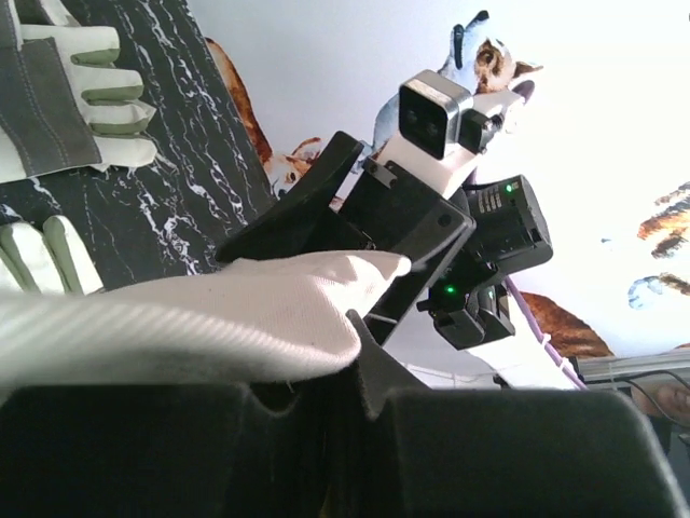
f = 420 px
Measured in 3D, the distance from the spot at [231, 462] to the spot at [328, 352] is 5.7 centimetres.
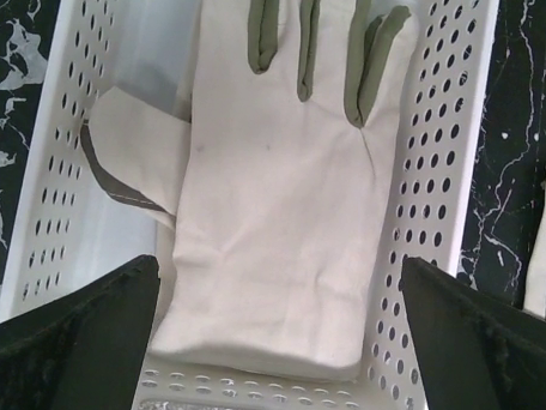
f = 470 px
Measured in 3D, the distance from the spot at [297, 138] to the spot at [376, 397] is 16.3 centimetres.
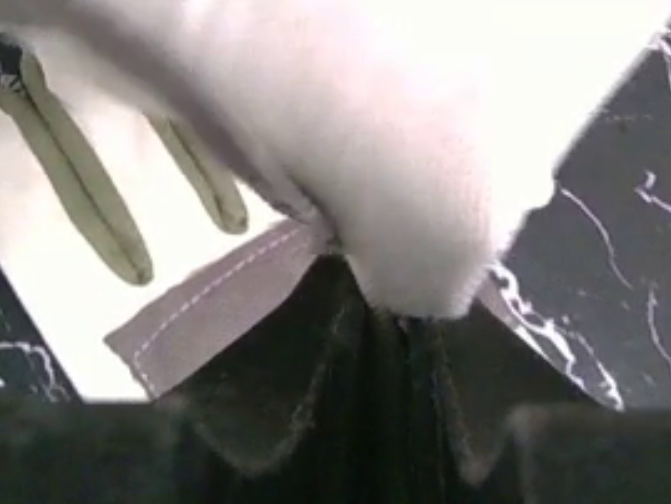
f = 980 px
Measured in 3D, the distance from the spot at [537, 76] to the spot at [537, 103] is 0.3 centimetres.
